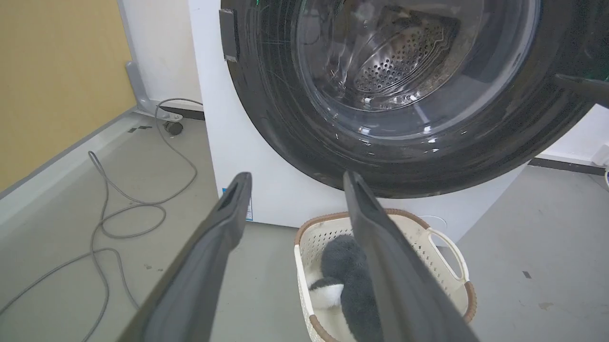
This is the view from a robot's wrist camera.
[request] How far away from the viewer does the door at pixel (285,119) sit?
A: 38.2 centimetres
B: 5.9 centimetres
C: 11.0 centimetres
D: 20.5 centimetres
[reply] A: 38.2 centimetres
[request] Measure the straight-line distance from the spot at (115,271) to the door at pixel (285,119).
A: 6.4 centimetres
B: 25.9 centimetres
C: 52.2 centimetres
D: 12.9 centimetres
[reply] C: 52.2 centimetres
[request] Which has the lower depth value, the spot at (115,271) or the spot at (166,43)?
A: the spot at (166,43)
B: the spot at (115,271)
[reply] B: the spot at (115,271)
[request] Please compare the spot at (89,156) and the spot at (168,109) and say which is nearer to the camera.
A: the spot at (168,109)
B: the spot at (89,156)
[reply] B: the spot at (89,156)
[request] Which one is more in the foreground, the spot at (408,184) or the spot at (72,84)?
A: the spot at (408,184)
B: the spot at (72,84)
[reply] A: the spot at (408,184)
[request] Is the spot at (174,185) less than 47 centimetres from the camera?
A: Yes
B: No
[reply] B: No
